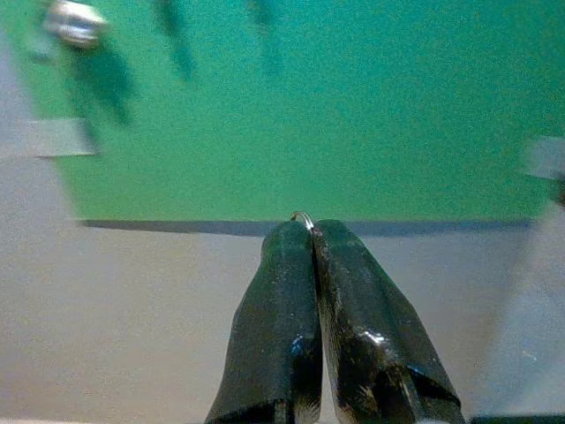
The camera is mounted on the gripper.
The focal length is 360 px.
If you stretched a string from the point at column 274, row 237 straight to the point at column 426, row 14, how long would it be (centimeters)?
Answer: 32.2
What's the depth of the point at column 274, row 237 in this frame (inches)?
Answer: 3.4
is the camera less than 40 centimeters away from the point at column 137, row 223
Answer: Nope.
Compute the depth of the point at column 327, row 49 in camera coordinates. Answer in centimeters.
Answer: 34.4
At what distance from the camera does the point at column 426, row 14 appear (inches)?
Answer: 12.6
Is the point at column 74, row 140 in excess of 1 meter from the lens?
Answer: Nope.
